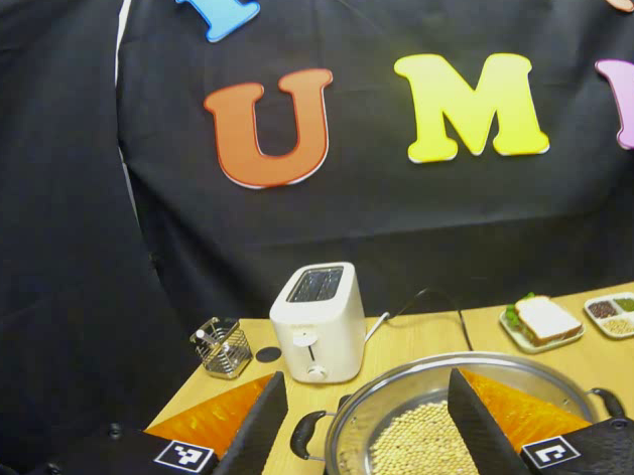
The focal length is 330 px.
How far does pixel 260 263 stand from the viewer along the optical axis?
0.765 metres

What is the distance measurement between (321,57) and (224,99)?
0.819ft

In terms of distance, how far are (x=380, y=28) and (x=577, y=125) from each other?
1.763ft

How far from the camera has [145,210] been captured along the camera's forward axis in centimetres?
77.3

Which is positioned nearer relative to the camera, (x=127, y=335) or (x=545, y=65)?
(x=545, y=65)

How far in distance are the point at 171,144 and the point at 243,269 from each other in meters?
0.402

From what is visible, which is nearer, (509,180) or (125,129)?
(509,180)

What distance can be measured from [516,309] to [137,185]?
0.950 meters

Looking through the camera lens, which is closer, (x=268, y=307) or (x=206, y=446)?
(x=206, y=446)

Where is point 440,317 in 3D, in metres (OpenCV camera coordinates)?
(0.259, 0.195, 0.627)

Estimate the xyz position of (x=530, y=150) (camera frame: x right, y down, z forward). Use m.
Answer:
(0.476, -0.232, 0.589)

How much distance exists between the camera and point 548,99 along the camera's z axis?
54.4 cm

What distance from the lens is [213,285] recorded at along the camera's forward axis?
2.656ft

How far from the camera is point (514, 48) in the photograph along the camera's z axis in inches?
20.88

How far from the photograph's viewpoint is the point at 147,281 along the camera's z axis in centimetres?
76.3

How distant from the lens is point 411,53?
59.0cm

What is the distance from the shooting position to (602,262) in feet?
1.942
